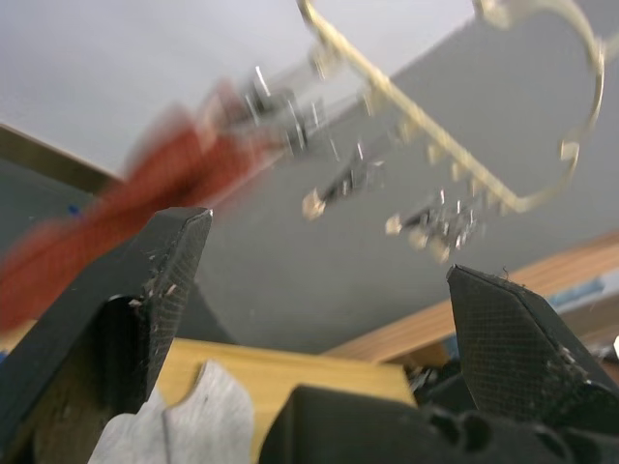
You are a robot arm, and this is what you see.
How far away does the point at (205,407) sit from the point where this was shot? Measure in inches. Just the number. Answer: 14.8
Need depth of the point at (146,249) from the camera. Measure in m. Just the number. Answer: 0.071
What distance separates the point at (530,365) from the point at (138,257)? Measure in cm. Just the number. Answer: 7.6
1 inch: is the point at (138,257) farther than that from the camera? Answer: yes
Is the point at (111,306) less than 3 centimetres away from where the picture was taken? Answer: no
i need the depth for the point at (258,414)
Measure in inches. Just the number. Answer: 16.0
